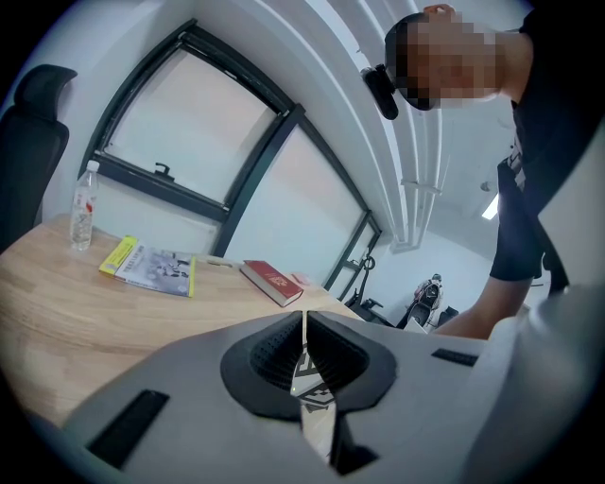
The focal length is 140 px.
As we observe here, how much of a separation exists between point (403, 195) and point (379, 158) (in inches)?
27.32

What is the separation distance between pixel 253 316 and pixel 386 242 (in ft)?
9.749

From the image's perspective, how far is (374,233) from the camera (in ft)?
8.979

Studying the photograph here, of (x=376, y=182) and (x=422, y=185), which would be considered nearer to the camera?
(x=422, y=185)

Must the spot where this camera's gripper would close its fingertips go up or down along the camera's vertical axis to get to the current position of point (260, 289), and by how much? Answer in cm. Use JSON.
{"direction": "down", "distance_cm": 15.3}

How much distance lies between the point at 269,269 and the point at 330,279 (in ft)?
5.481

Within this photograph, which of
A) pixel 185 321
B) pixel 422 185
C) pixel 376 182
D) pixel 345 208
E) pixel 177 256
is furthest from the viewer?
pixel 345 208

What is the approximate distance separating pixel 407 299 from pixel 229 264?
3.752 meters

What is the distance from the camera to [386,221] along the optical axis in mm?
2242

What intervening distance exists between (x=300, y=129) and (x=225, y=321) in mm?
1288

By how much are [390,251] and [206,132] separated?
12.922ft

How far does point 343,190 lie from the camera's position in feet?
5.208

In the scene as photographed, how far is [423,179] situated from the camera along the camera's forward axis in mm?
1127

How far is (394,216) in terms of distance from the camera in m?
2.244

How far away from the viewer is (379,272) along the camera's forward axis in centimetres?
327.1

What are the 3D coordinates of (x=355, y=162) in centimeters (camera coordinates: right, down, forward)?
(51.0, -77.3, 124.2)

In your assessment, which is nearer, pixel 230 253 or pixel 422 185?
pixel 230 253

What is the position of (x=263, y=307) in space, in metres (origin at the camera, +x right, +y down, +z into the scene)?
(-0.143, 0.237, 0.469)

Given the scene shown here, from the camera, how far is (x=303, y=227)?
1.416 metres

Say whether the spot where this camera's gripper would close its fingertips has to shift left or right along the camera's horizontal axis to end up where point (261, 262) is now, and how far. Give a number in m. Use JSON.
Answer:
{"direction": "left", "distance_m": 0.232}

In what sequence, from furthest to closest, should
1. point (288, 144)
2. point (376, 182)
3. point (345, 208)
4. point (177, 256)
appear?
point (345, 208), point (376, 182), point (288, 144), point (177, 256)

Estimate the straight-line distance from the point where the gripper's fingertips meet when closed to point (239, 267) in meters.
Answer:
0.631

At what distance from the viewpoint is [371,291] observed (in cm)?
323.7

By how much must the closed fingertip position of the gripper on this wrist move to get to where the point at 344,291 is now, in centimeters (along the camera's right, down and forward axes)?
(88.9, 105.3, 284.8)

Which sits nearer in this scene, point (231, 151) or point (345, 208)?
point (231, 151)

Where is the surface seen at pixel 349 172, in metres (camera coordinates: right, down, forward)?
(0.508, -0.766, 1.457)

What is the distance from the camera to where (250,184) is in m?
0.829
